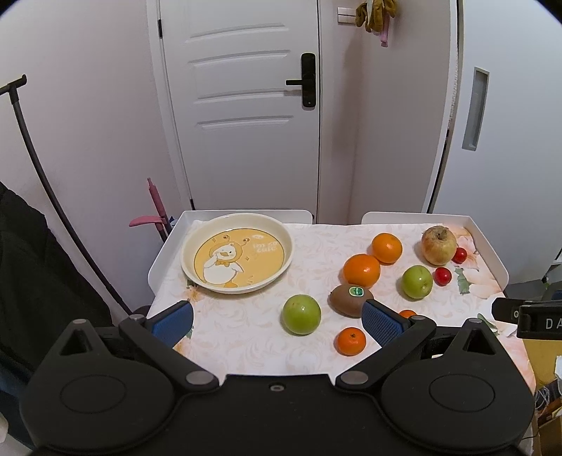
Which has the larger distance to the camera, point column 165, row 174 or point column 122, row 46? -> point column 165, row 174
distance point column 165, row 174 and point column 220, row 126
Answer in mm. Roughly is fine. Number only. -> 397
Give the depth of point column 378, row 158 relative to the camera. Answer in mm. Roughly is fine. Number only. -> 914
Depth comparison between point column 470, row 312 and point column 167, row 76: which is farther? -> point column 167, row 76
